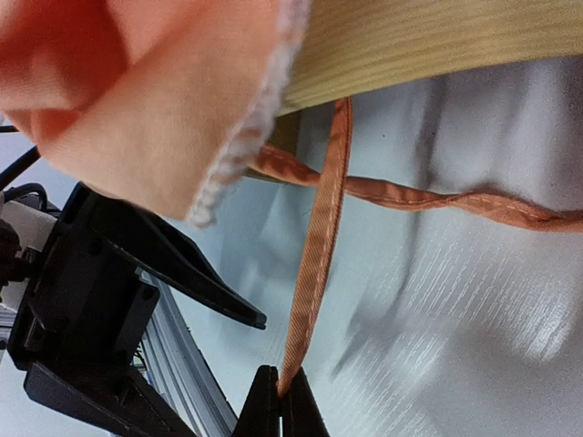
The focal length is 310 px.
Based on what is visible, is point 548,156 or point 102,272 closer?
point 548,156

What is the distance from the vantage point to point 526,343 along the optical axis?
0.215 ft

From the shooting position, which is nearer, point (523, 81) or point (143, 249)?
point (523, 81)

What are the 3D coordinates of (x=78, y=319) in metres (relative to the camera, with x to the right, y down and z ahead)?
(-0.093, 0.045, 0.116)

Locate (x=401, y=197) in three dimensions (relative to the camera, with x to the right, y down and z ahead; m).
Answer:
(0.040, -0.008, 0.104)

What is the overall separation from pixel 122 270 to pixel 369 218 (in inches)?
4.57

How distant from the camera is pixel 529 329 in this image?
66mm

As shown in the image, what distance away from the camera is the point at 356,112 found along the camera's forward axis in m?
0.13

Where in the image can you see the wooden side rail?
[437,36]

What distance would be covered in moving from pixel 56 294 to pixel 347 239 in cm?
12.5

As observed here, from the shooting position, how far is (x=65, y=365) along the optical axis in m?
0.10

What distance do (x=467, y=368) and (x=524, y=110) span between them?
0.08 meters

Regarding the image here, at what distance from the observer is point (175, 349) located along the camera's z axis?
25.4cm

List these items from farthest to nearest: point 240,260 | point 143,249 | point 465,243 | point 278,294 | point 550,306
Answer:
point 240,260 → point 278,294 → point 143,249 → point 465,243 → point 550,306

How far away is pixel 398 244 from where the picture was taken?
10.6cm

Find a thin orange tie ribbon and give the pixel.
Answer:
(319, 255)

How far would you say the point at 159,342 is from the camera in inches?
11.15

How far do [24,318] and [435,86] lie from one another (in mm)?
199

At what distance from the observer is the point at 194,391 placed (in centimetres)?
21.7
